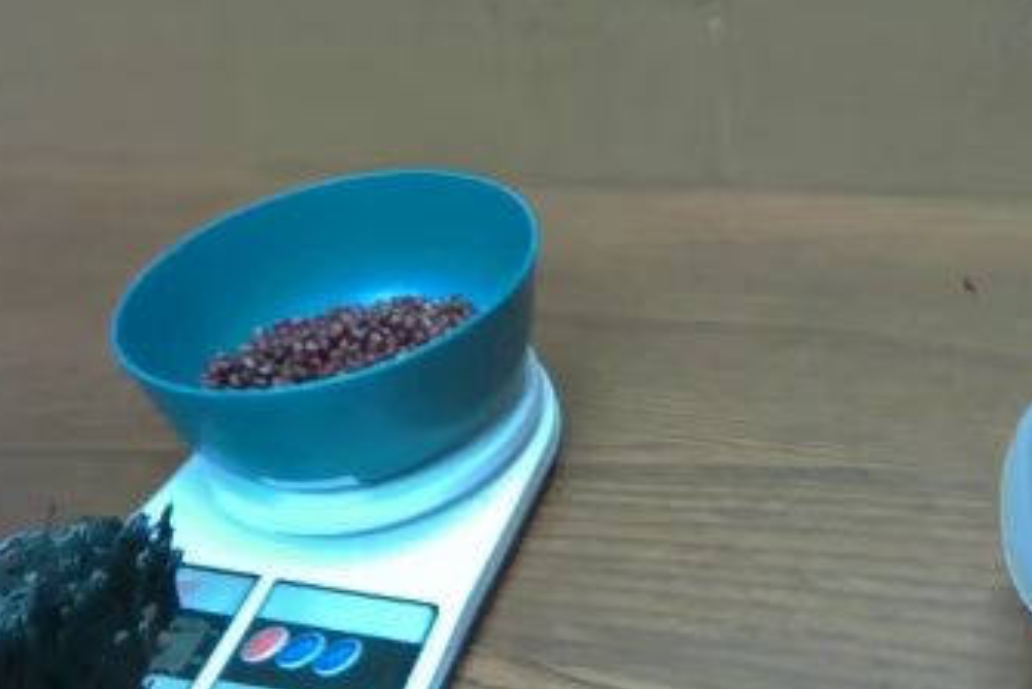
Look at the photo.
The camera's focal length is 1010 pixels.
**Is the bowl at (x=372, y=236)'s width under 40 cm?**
yes

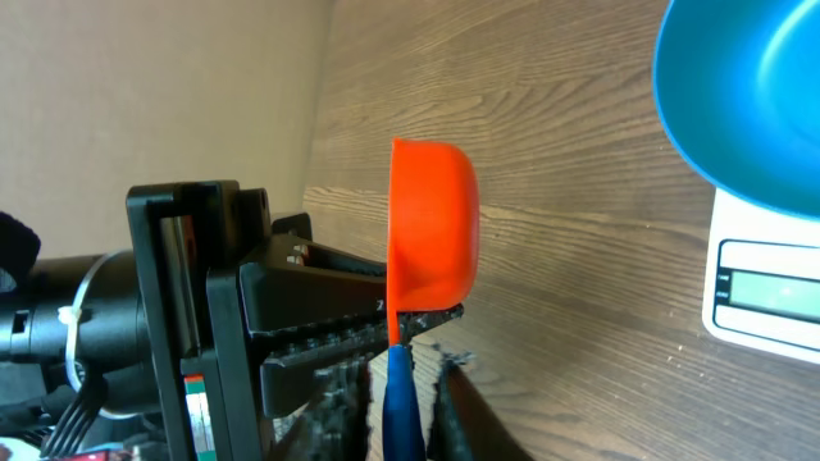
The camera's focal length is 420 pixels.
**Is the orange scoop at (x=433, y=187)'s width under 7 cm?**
yes

